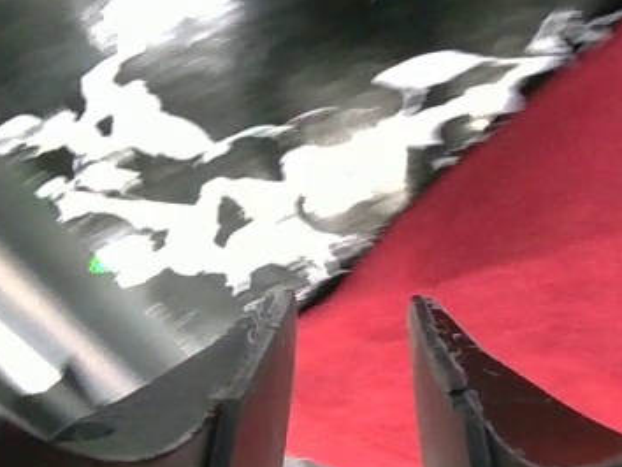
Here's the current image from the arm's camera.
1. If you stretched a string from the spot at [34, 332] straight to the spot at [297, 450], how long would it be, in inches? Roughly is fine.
3 inches
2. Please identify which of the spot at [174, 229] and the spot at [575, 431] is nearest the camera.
the spot at [575, 431]
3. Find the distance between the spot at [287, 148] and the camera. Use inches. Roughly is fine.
5 inches
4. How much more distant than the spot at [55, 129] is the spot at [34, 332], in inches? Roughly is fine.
2 inches
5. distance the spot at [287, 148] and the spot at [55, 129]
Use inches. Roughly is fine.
2 inches
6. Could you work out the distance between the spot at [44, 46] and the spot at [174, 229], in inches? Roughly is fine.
2 inches
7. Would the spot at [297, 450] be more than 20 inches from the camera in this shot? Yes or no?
no
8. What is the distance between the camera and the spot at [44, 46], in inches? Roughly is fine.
5 inches
